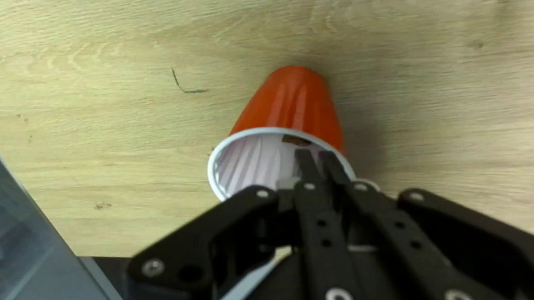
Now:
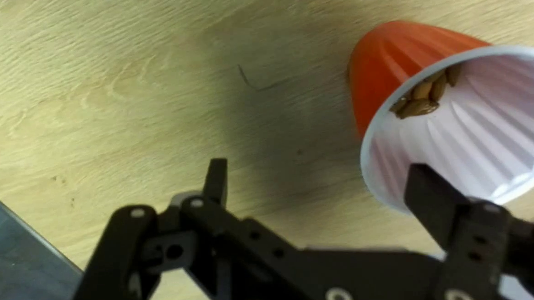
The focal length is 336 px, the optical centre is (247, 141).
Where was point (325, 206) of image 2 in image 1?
hidden
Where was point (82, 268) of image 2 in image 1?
[31, 194]
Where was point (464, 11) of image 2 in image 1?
[347, 75]
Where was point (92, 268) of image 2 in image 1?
on the gripper
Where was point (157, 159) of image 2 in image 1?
[101, 123]
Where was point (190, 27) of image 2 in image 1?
[138, 29]
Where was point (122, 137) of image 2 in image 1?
[76, 98]
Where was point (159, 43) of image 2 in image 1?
[113, 34]
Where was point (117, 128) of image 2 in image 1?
[72, 90]
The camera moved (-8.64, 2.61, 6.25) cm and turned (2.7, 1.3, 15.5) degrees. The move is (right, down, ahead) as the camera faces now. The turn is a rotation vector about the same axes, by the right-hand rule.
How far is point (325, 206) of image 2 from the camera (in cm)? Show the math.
Same point in image 1: hidden, so can't triangulate
Depth by eye ~ 33.9 cm
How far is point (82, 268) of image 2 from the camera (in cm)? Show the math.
Same point in image 1: (31, 194)
Lens distortion: small
Corrected for the turn = (31, 194) rotated by (-2.7, -1.3, -15.5) degrees = (42, 270)
Parallax in x = 42 - 82 = -40 px
Pixels from centre = 42 - 247 = -205 px
Depth = (focal length * move right - pixels from centre * move ahead) / parallax = (336 * (-8.64) - (-205) * 6.25) / (-40) = (-2903.04 - (-1281.25)) / (-40) = -1621.79 / (-40) = 40.5 cm
